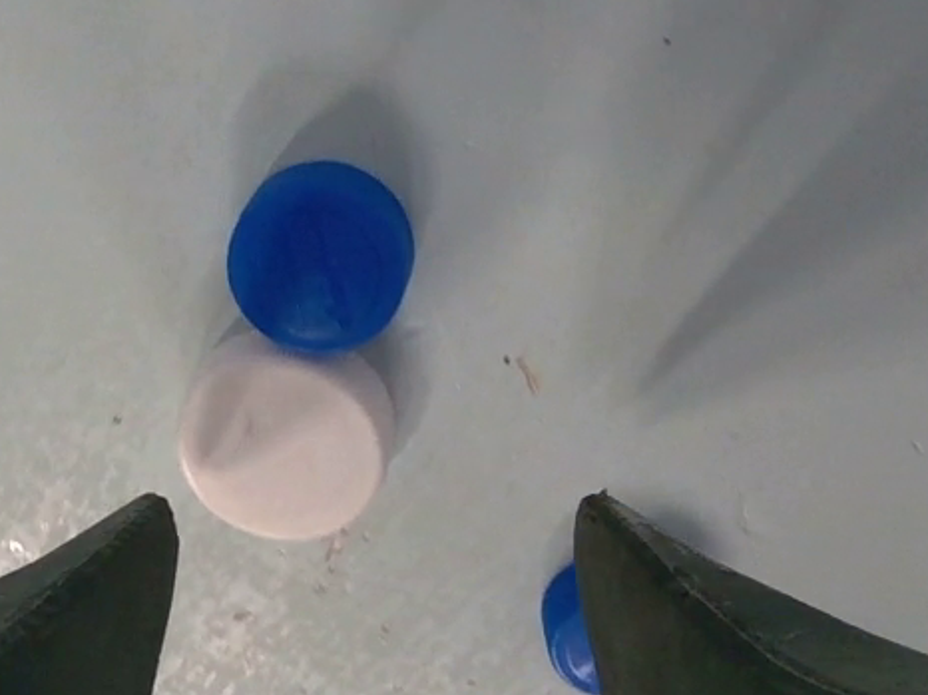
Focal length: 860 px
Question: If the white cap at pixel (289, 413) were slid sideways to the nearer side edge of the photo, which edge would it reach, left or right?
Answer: left

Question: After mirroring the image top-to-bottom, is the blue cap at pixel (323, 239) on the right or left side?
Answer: left

